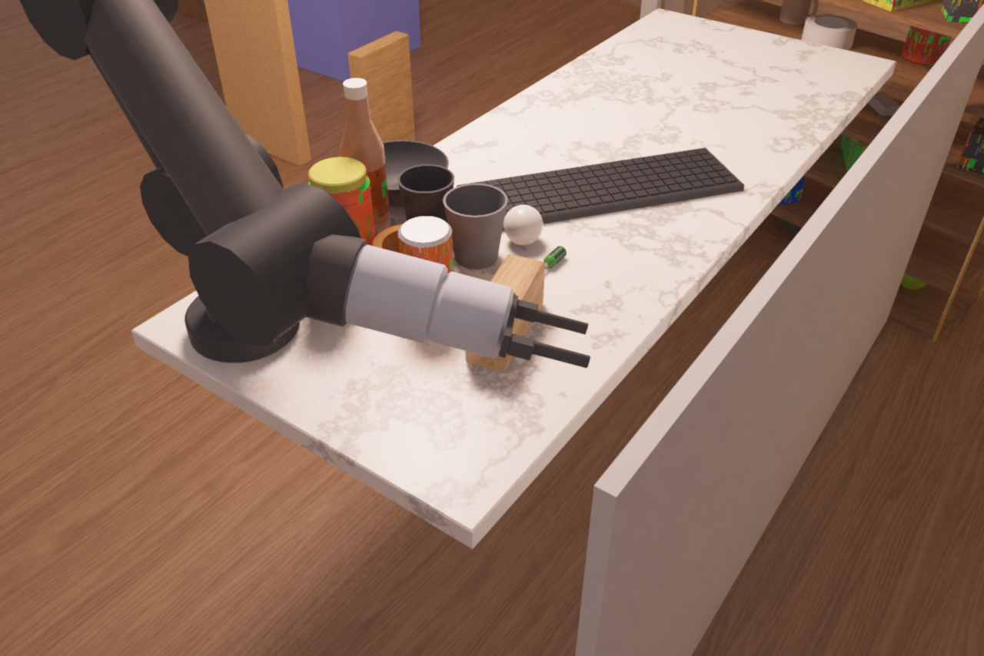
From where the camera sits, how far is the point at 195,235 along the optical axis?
0.934 meters

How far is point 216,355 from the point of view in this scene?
1.039m

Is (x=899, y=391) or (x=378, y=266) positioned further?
(x=899, y=391)

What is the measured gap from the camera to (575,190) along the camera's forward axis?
4.375ft

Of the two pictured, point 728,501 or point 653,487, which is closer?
point 653,487

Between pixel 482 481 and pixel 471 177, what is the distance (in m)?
0.641

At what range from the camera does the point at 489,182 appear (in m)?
1.352

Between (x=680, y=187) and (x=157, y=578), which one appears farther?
(x=157, y=578)

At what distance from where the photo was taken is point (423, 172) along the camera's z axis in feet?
4.060

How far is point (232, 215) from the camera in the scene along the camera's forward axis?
749 millimetres

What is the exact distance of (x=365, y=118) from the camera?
114.7cm

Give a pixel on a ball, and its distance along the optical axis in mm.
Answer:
(523, 225), 1207 mm

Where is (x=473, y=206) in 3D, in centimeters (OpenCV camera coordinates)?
(-2.6, -17.1, 121.2)

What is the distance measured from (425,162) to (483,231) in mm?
280

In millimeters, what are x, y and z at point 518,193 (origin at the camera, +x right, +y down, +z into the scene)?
(41, -208, 1332)

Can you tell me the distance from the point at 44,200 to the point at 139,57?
198.7 cm

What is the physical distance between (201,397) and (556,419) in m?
1.158

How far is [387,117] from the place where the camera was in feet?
8.352
